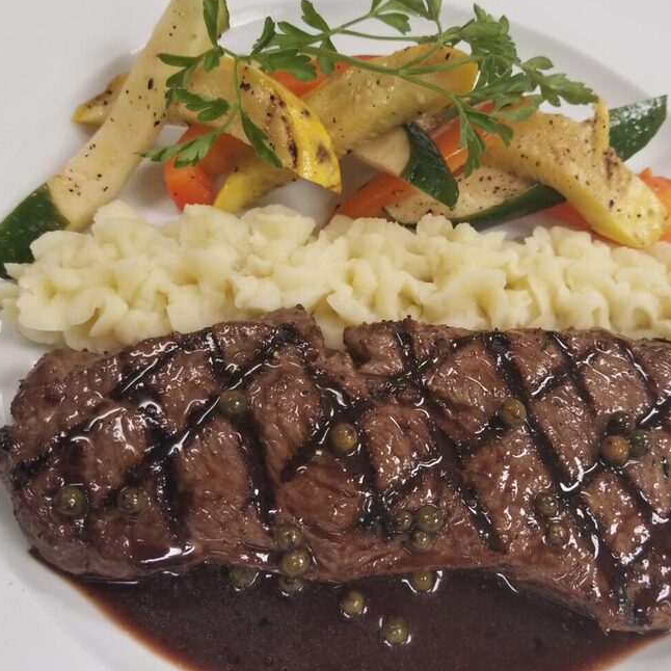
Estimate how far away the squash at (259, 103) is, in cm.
20.7
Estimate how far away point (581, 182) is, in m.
0.203
